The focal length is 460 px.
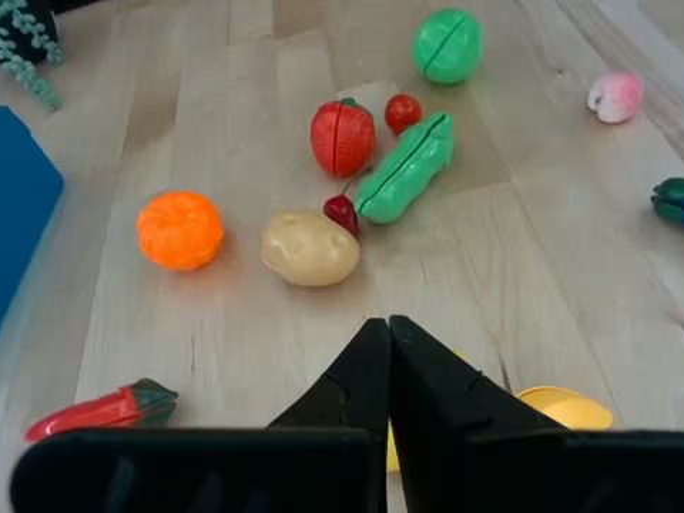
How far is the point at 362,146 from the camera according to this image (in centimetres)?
29.7

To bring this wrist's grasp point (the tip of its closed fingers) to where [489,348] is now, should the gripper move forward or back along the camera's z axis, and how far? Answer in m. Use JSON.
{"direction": "forward", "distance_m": 0.120}

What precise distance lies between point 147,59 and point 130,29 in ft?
0.251

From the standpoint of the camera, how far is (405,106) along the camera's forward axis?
311 mm

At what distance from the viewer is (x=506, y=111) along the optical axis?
1.034 feet

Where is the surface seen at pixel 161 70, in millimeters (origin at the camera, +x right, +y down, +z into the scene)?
(-175, -180, 446)

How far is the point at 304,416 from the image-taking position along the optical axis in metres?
0.062

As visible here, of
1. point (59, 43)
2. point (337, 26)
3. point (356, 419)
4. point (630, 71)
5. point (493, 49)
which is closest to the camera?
point (356, 419)

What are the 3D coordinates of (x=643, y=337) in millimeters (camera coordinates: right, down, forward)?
(143, 38, 216)

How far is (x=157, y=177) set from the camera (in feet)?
1.178

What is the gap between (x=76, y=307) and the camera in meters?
0.305

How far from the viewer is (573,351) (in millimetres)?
220

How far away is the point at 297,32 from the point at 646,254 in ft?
1.135

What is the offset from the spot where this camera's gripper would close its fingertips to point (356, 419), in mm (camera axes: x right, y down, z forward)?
(-8, 2, -48)

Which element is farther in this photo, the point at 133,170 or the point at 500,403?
the point at 133,170

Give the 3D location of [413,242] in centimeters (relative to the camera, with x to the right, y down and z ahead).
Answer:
(4.3, -0.8, 27.4)

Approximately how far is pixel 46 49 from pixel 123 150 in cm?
21.0

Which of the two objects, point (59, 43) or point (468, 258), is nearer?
point (468, 258)

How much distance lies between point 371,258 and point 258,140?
14.8 centimetres

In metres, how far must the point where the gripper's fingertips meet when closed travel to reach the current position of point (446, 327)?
0.140

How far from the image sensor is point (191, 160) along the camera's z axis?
36.2 centimetres

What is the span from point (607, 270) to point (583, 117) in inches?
4.54

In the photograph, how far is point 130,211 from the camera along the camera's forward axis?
1.133 feet

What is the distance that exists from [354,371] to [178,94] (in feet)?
1.332

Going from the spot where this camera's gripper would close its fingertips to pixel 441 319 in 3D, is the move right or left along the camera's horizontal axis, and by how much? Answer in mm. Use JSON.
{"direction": "right", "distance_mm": 42}

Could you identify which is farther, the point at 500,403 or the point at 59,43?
the point at 59,43

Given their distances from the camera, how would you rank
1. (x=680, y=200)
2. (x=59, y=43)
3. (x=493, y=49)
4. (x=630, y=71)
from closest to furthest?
(x=680, y=200), (x=630, y=71), (x=493, y=49), (x=59, y=43)
